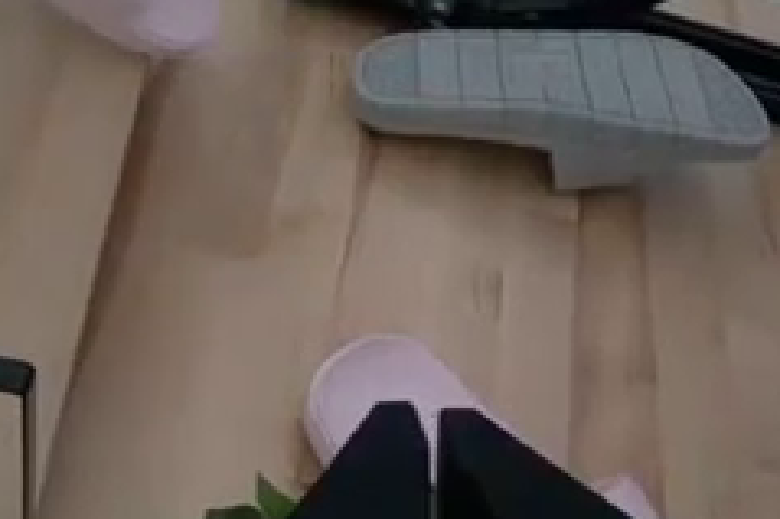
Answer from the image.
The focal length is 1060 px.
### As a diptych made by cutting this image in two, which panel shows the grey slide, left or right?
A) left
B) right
B

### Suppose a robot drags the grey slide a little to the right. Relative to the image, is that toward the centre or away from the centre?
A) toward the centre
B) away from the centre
B

